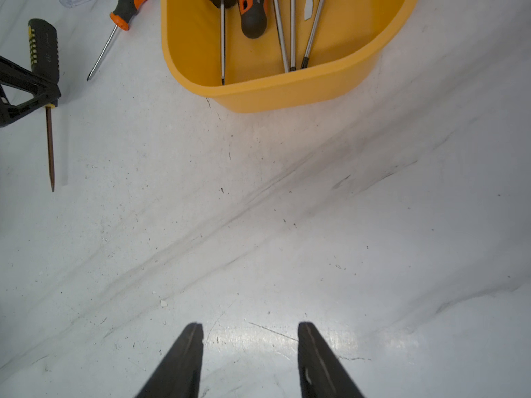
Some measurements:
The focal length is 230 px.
[INFO] the storage box located at (271, 94) left-right relation to gripper: right
[INFO] end effector advance needed to reach the storage box located at (271, 94): 109 mm
